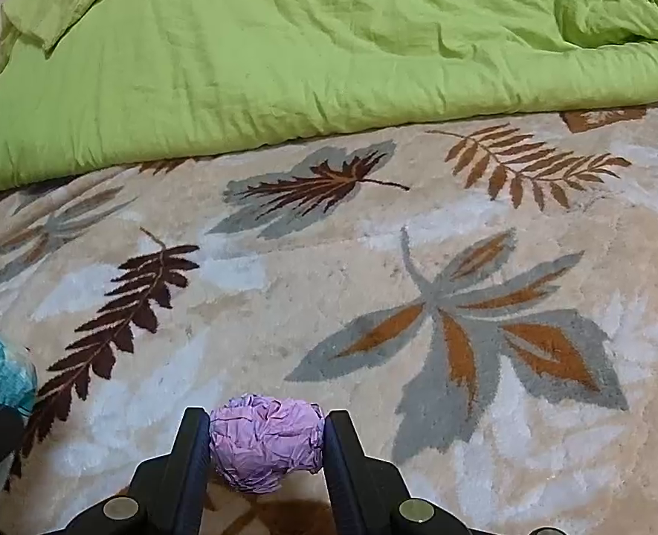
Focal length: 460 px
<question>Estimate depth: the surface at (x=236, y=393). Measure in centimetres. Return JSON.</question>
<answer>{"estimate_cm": 20.9}</answer>
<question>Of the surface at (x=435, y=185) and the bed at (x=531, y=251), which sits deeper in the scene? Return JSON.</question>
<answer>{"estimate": "surface at (x=435, y=185)"}</answer>
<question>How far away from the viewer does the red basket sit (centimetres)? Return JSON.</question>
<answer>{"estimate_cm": null}</answer>
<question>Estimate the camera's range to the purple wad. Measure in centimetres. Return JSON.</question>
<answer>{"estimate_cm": 10.6}</answer>
